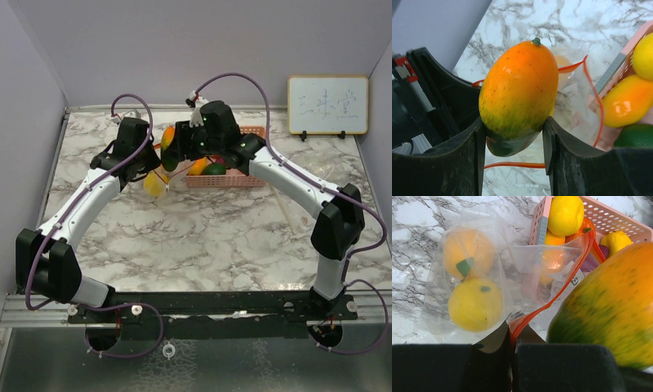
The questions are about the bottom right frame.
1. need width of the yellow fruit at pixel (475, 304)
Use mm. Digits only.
75
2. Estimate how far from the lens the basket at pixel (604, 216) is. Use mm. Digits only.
338
